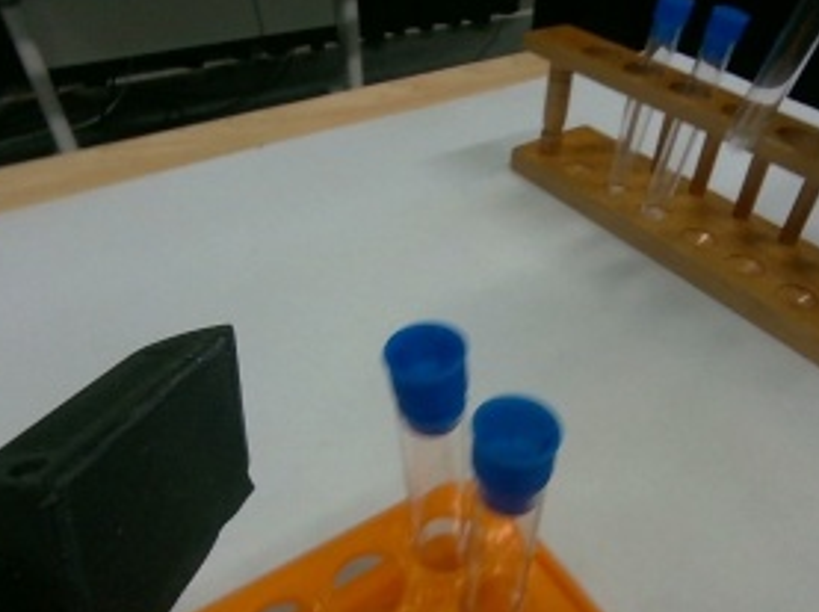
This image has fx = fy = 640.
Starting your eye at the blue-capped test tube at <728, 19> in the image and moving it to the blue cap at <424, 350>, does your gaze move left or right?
left
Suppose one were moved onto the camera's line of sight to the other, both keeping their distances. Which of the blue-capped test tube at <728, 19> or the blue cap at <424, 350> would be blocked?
the blue-capped test tube
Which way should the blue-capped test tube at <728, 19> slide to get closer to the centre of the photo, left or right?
left
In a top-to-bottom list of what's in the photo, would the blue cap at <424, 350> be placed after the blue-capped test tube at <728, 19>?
yes
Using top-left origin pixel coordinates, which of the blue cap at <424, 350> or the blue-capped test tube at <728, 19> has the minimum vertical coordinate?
the blue-capped test tube
